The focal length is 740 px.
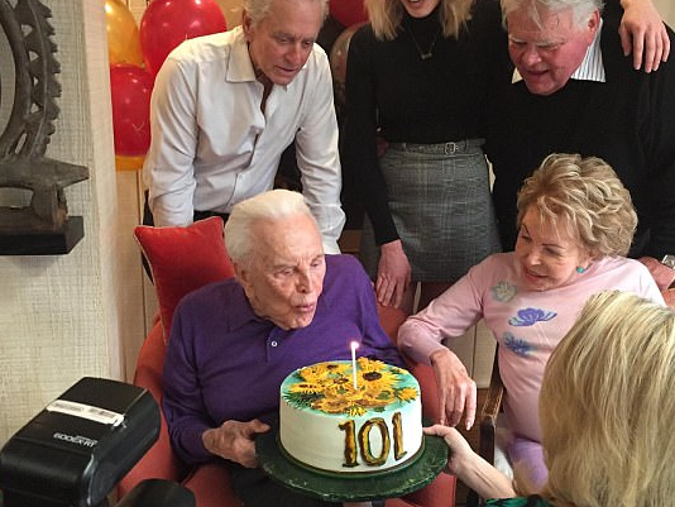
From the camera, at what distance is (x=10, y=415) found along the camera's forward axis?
1494 mm

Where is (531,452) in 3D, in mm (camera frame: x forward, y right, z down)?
(1761, 460, 470)

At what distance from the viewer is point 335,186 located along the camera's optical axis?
2267 mm

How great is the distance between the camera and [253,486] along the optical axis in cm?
152

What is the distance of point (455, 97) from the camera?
2.09m

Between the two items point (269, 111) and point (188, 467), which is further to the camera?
point (269, 111)

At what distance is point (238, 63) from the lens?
200 cm

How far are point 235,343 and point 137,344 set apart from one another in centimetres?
169

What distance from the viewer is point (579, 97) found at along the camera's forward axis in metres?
1.91

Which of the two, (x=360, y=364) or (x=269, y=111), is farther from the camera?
(x=269, y=111)

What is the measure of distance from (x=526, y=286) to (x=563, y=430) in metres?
0.84

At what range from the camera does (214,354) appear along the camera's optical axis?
1679 millimetres

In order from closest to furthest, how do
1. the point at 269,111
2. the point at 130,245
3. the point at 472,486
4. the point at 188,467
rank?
1. the point at 472,486
2. the point at 188,467
3. the point at 269,111
4. the point at 130,245

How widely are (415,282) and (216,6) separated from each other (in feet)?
3.71

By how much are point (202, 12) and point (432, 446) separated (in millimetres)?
1637

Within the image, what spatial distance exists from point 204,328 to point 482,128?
1.03 metres

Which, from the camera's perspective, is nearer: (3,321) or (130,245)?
(3,321)

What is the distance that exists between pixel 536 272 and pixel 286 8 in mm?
894

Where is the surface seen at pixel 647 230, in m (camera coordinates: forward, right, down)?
(2.03, 0.85, -0.06)

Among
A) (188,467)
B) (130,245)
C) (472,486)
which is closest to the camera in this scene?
(472,486)

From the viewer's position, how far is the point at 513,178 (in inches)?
82.7

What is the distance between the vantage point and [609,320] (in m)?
1.01

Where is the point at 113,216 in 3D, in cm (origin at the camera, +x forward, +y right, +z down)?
(163, -50, -8)
